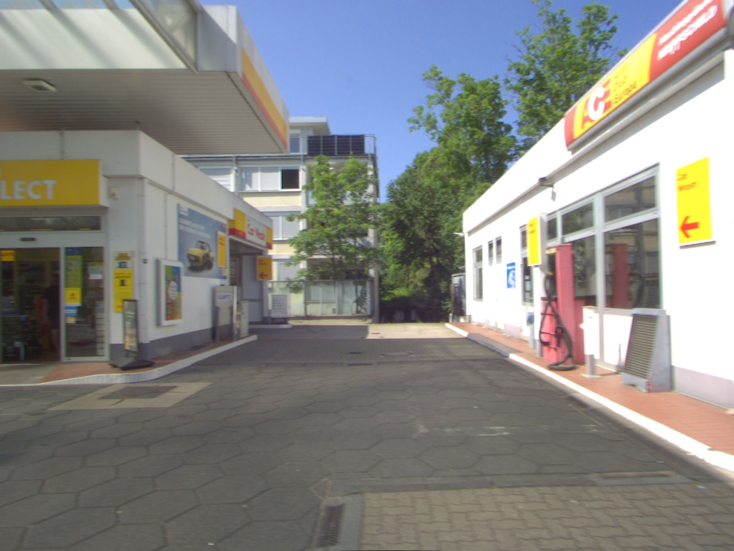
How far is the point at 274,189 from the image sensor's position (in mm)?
27386

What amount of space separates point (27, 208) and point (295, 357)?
19.0 feet

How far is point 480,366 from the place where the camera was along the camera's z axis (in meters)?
8.57

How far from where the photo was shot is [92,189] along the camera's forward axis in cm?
856

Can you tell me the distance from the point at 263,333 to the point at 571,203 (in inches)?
459

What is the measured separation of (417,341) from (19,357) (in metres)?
9.31

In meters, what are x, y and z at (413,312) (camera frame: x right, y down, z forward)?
(3.88, 2.92, 37.33)

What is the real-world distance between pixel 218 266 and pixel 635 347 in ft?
34.8

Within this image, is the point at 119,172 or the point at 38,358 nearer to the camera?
the point at 119,172

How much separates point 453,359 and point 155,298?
248 inches

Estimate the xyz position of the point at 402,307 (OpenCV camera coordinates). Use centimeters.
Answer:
(294, 256, 3732)

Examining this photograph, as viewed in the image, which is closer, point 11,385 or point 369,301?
point 11,385

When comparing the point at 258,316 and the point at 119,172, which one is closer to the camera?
the point at 119,172

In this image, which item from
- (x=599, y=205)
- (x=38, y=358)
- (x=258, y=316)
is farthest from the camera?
(x=258, y=316)

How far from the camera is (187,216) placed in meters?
11.1

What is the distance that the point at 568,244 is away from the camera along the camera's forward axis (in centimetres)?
877

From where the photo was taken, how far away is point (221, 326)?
41.8 ft

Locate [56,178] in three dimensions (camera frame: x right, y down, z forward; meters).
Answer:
(-5.68, -1.71, 8.60)

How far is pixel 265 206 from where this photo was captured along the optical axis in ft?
89.5

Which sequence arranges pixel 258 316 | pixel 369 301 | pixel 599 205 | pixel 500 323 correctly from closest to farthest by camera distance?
pixel 599 205 < pixel 500 323 < pixel 258 316 < pixel 369 301

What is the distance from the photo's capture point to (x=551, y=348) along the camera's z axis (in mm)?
7824

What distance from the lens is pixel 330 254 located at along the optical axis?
24.6m

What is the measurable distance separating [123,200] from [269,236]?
9.33m
